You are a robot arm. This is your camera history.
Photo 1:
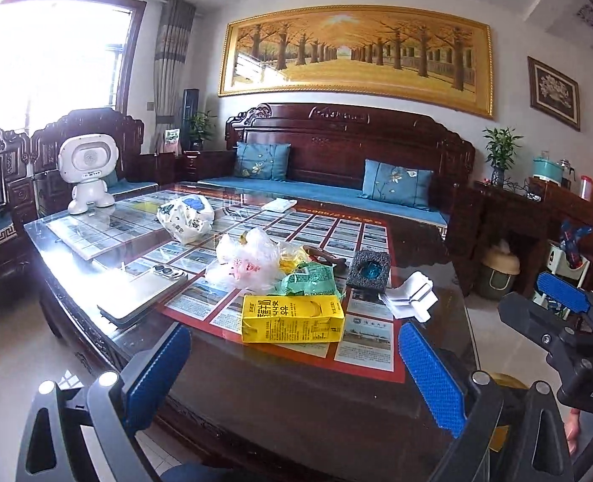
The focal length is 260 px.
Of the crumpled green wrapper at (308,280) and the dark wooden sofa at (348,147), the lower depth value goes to the crumpled green wrapper.
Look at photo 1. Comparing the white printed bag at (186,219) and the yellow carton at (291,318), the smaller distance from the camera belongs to the yellow carton.
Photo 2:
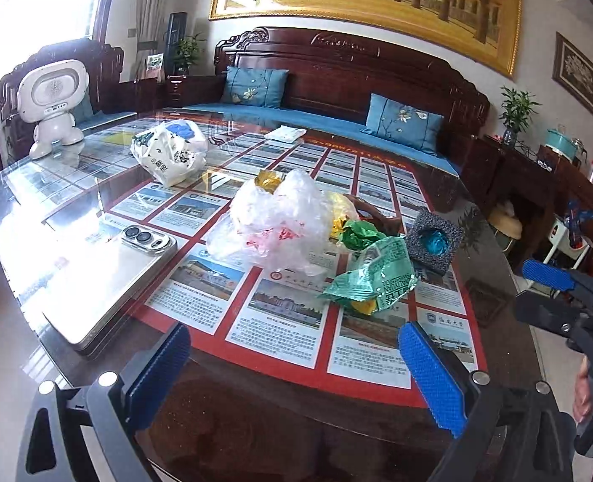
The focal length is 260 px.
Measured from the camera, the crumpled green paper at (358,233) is 27 cm away.
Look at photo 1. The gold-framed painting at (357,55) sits 168 cm from the camera.
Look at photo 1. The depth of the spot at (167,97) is 210 cm.
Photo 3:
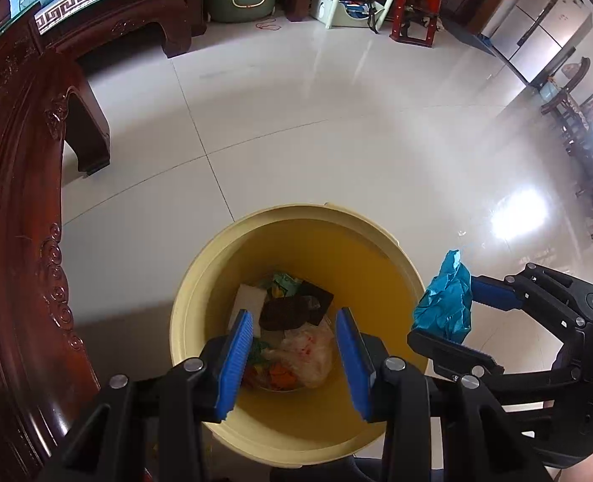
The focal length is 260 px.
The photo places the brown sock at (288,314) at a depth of 44 cm.
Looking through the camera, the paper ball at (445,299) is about 13 cm away.
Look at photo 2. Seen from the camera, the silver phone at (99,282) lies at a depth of 19 cm.
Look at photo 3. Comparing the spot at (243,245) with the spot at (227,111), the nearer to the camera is the spot at (243,245).
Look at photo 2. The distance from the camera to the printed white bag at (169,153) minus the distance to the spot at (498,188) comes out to -75 cm.
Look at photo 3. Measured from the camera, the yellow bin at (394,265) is 29 cm away.
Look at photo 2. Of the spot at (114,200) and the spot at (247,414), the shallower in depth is the spot at (247,414).
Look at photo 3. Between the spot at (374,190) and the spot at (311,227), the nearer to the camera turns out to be the spot at (311,227).
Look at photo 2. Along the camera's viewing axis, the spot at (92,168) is 41 cm out.
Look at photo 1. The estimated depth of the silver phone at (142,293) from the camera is 33 cm.
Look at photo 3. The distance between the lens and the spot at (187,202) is 55 cm.
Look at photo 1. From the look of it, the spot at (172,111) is 222 cm from the camera.
